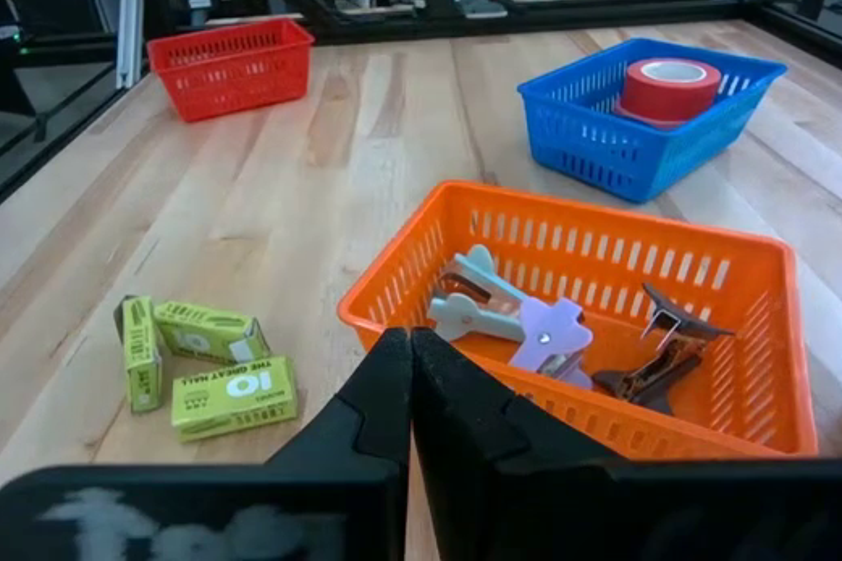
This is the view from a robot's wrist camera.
Q: Is the blue basket at column 614, row 133 less wide than 10 in? Answer yes or no.
A: Yes
Q: In which direction, left or right, would the blue basket at column 614, row 133 need to slide to be horizontally centred in this wrist-camera image?
A: Left
Q: With respect to the blue basket at column 614, row 133, what is the relative position of the red tape roll at column 671, row 89 along the camera's left/right, up/down and forward/back axes?
A: Right by 2.2 in, up by 1.6 in, forward by 1.4 in
